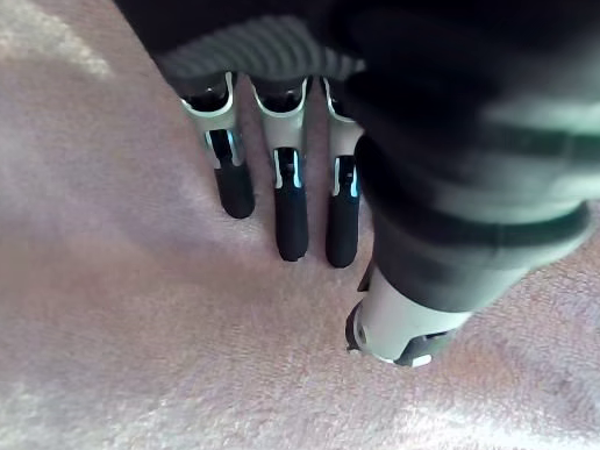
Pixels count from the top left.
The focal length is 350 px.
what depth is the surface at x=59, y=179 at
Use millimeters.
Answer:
170
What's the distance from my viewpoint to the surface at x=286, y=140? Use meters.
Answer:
0.141
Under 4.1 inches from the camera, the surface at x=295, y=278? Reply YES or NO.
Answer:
NO
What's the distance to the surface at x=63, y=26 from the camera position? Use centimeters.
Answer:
16.3
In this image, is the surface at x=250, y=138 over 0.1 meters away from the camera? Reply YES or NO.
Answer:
YES
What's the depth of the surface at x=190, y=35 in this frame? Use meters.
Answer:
0.077
